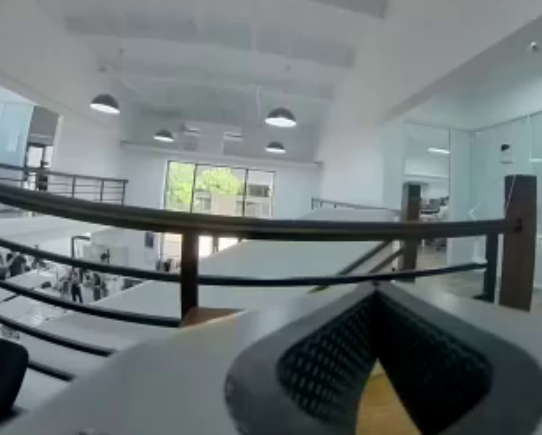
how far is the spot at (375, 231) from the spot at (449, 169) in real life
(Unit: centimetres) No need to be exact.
351 centimetres.
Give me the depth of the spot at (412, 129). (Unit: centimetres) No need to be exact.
368 centimetres.
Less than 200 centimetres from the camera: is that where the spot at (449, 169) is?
No.
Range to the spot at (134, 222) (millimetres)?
988 millimetres.
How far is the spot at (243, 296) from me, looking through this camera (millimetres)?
2554 millimetres.
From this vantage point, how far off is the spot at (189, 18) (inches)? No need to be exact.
145 inches.
